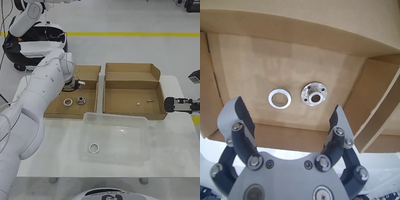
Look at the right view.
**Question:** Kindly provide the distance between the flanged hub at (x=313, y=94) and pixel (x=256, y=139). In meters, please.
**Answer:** ~0.168m.

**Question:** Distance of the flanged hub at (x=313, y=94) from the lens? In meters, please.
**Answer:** ~0.182m.

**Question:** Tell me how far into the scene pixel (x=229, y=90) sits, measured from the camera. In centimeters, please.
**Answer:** ~18.3cm.

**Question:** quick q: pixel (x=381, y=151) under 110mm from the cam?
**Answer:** No.

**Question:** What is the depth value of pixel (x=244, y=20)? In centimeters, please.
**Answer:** ~10.4cm.

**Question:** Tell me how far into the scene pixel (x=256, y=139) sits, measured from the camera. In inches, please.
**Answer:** ~7.9in.

